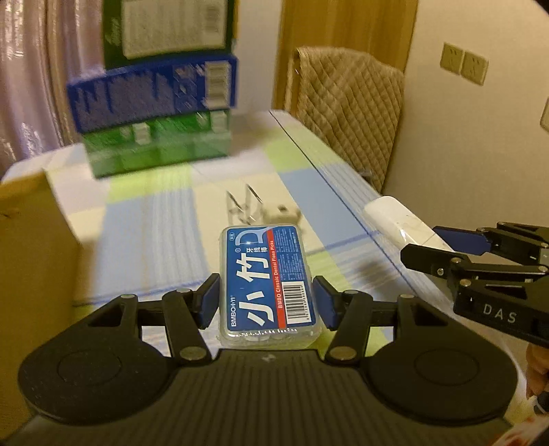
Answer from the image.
Which direction, right or left, would a camera pan that heads away from the cardboard box located at (136, 93)?
A) right
B) left
Answer: A
Is the cardboard box located at (136, 93) neither right of the centre nor in the exact middle of the photo?
A) no
B) yes
Answer: B
